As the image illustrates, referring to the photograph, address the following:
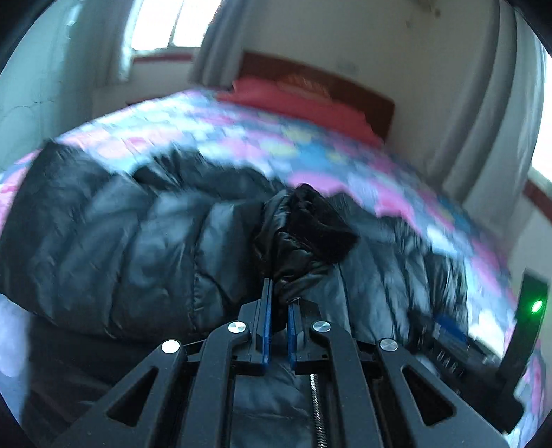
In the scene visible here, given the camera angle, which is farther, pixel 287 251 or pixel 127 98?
pixel 127 98

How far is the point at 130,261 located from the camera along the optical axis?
126 millimetres

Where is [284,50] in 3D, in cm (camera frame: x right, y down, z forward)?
(5.8, -129.4, 120.9)

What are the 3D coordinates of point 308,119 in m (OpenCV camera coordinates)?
(0.173, -0.565, 1.052)

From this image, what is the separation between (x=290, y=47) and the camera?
1195 millimetres

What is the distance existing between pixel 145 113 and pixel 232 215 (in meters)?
0.673

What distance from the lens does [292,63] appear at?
123.5 cm

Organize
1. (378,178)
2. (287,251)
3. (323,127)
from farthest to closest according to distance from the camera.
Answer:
1. (323,127)
2. (378,178)
3. (287,251)

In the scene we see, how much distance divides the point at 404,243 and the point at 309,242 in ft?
0.765

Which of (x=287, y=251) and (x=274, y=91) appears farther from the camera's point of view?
(x=274, y=91)

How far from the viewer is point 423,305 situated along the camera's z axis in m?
0.190

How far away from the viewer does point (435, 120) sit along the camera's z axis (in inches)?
35.32

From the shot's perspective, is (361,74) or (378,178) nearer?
(378,178)

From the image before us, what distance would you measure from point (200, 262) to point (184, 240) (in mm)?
23

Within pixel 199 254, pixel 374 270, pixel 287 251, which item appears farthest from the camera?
pixel 374 270

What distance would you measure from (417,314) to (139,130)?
63.6 centimetres

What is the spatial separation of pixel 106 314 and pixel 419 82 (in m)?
1.819

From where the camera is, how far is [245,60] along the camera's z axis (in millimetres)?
1210

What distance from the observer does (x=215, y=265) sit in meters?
0.143

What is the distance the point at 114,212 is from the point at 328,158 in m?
0.528

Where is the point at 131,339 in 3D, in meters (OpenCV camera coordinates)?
(-0.095, 0.074, 0.101)

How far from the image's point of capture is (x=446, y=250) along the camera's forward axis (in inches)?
14.25

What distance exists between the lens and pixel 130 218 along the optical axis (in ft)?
0.491
